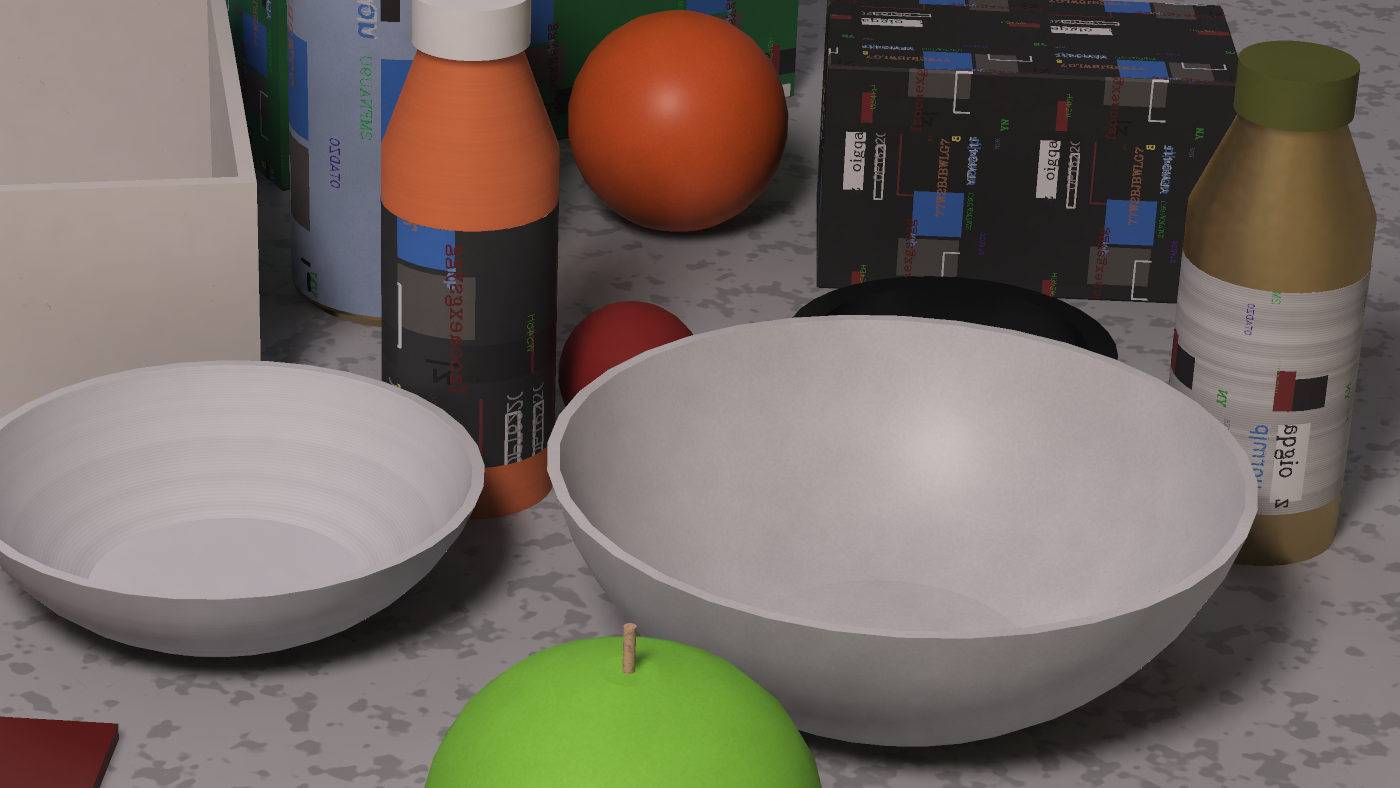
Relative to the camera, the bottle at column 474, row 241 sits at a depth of 87 cm.
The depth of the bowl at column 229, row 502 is 89 cm.
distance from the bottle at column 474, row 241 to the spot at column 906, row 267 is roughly 21 cm
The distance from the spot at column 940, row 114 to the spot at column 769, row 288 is 8 cm.
